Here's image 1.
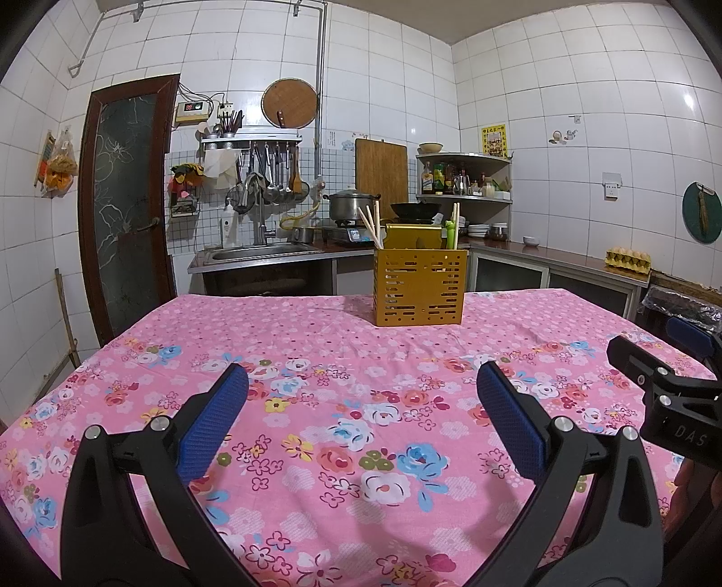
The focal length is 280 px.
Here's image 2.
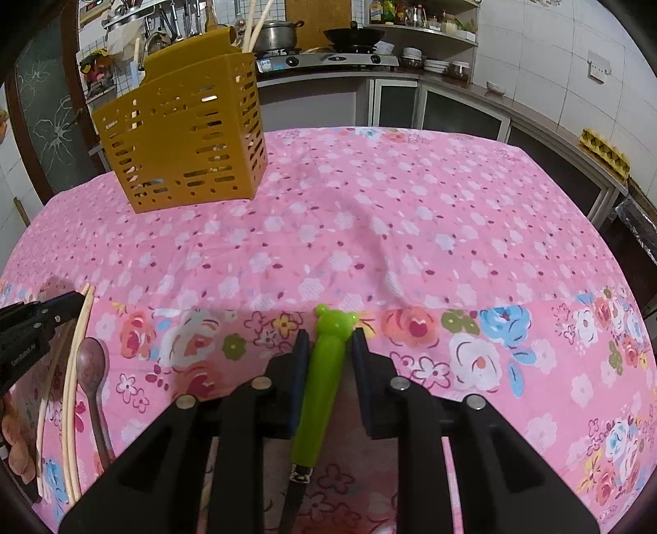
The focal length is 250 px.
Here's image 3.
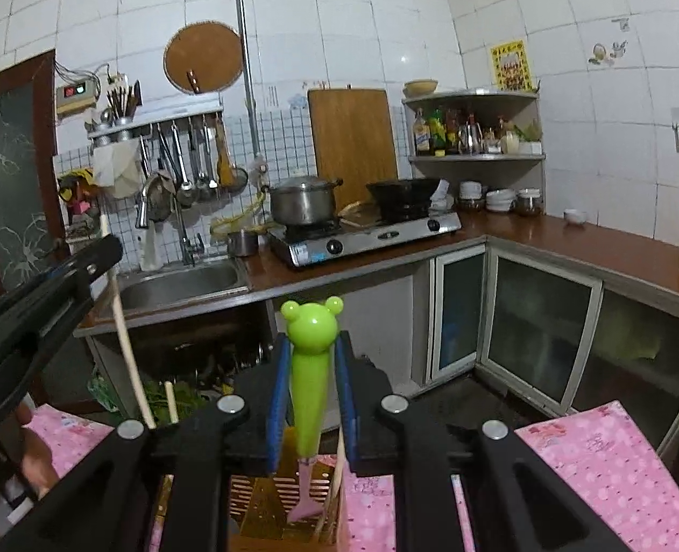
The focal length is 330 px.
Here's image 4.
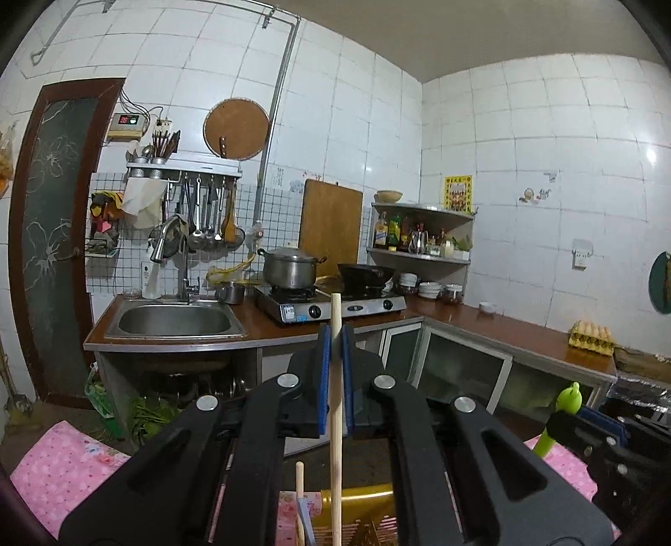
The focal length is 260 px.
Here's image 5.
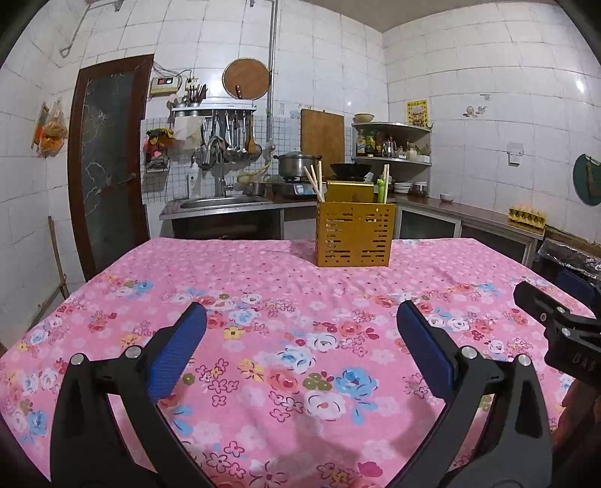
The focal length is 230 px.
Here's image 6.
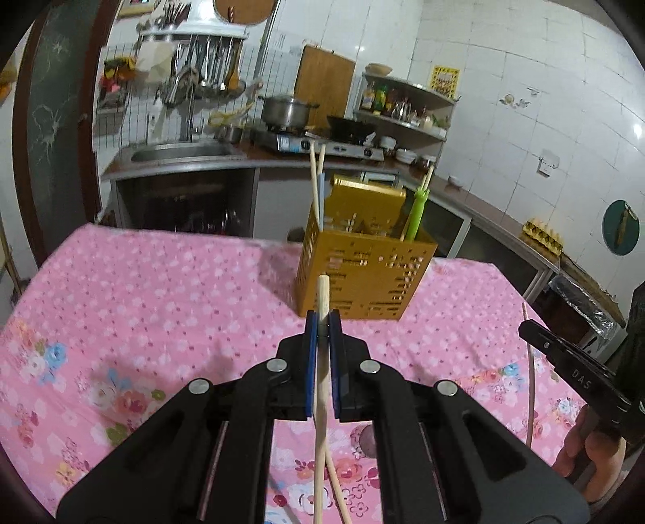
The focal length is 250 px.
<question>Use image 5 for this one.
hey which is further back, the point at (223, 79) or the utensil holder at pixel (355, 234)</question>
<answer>The point at (223, 79)</answer>
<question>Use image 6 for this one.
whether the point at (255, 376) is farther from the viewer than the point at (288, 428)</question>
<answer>No</answer>
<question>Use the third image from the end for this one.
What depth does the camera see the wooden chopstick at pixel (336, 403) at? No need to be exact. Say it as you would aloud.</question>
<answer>Eleven centimetres</answer>
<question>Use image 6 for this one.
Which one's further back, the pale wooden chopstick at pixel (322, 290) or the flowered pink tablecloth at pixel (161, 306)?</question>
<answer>The flowered pink tablecloth</answer>
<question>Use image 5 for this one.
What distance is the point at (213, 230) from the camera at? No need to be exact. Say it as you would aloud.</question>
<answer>One hundred thirteen centimetres</answer>
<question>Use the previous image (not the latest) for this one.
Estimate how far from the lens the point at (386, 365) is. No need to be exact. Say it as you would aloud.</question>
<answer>Twenty-one centimetres</answer>
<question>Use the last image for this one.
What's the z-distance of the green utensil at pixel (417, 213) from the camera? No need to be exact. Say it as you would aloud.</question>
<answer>Thirty-two centimetres</answer>
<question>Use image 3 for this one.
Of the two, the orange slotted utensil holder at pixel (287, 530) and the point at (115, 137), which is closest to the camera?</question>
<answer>The orange slotted utensil holder at pixel (287, 530)</answer>
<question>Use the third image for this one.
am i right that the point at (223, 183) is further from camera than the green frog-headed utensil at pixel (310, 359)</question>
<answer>Yes</answer>
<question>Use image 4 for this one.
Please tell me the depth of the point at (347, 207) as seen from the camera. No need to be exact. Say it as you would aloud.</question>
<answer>One hundred sixty-four centimetres</answer>
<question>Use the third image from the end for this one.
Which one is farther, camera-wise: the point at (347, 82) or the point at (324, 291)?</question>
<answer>The point at (347, 82)</answer>
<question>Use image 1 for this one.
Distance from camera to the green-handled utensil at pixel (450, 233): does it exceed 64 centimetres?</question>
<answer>No</answer>
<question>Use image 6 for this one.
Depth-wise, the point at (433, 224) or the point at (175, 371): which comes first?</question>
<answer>The point at (175, 371)</answer>
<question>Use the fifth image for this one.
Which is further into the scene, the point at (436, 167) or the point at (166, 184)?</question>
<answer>The point at (436, 167)</answer>
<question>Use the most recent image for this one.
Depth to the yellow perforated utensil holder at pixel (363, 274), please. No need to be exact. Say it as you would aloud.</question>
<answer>Twenty-nine centimetres</answer>
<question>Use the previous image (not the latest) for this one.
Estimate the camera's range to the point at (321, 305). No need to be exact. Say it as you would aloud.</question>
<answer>Thirty-two centimetres</answer>
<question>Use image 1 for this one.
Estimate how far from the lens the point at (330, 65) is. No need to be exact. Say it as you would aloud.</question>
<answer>One hundred forty-seven centimetres</answer>
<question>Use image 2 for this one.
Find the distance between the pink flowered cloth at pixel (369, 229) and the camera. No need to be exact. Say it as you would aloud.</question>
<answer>Eighteen centimetres</answer>
